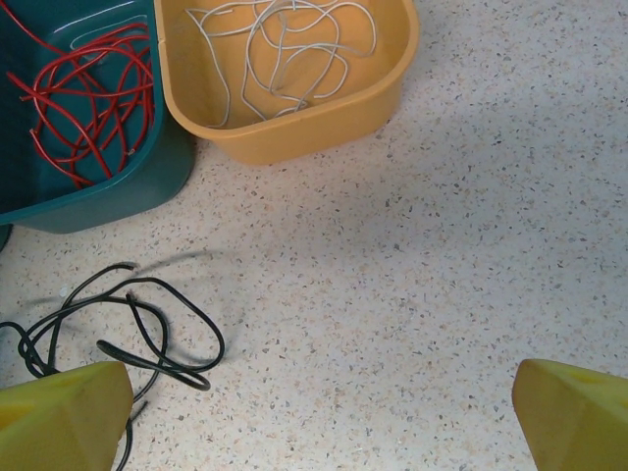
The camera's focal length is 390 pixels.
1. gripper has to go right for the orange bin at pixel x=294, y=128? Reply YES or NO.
NO.
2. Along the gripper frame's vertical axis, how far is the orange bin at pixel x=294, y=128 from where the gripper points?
30mm up.
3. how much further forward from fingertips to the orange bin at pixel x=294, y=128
Approximately 169mm.
